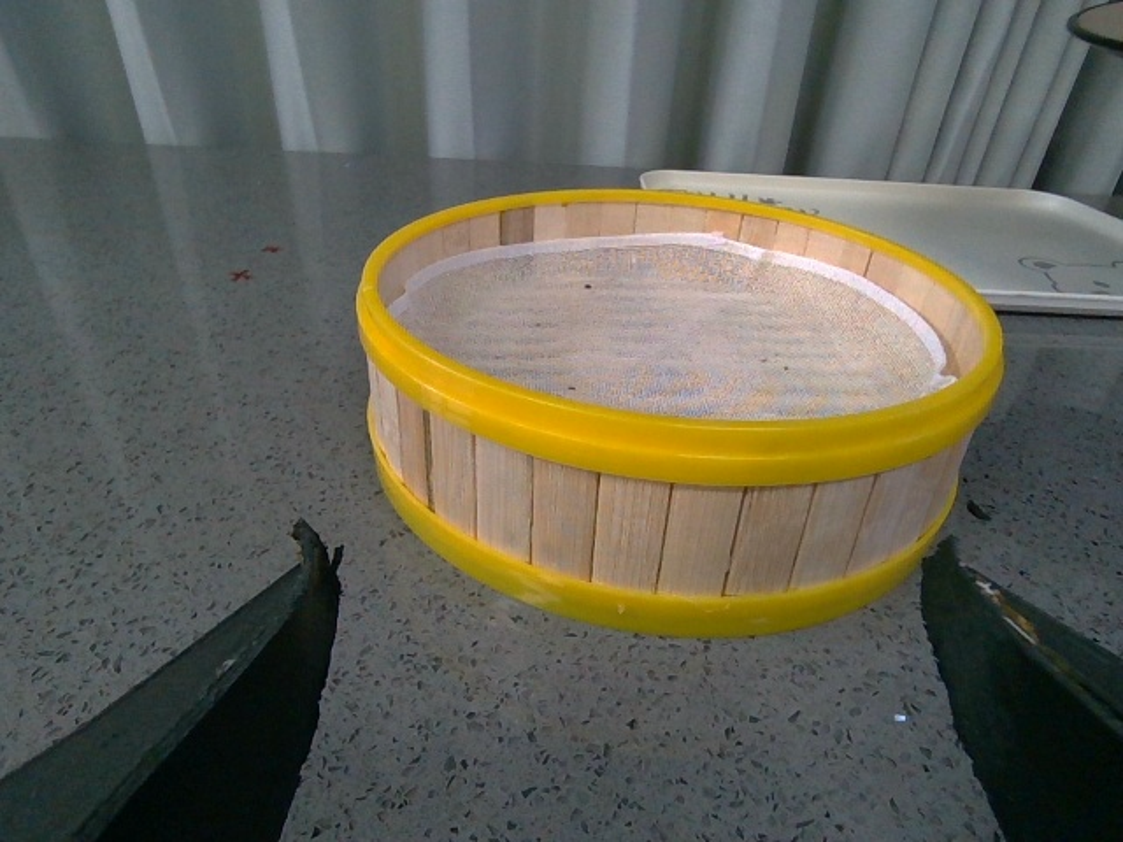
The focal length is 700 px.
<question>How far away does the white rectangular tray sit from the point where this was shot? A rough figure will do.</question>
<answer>537 millimetres</answer>
